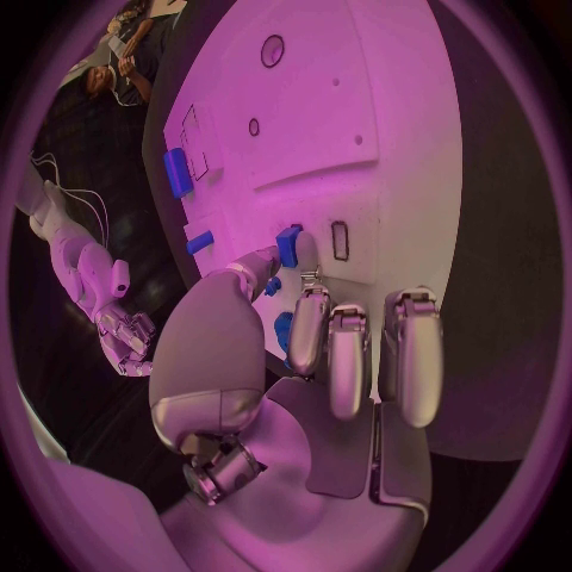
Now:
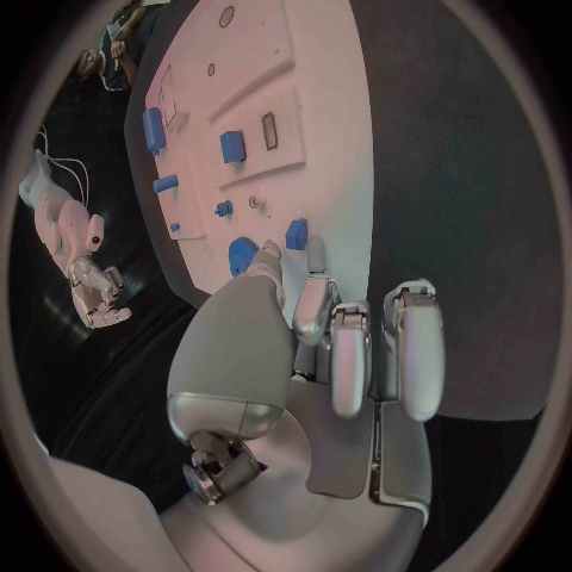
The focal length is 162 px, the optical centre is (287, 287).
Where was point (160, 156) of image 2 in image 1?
[187, 199]
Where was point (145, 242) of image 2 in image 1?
[168, 255]
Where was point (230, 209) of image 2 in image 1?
[279, 286]
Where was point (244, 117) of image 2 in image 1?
[307, 211]
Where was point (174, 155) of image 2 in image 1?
[206, 205]
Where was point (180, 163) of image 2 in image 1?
[215, 220]
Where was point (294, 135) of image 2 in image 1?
[370, 256]
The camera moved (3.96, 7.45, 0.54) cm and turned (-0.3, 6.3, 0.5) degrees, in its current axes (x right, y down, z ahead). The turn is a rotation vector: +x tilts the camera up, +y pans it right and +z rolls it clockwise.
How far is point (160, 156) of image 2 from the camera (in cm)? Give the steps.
Match in image 1: (187, 199)
Lens distortion: too large to triangulate
Depth by eye ≈ 21.4 cm
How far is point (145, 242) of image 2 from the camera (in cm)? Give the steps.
Match in image 1: (168, 255)
Lens distortion: too large to triangulate
Depth by eye ≈ 87.7 cm
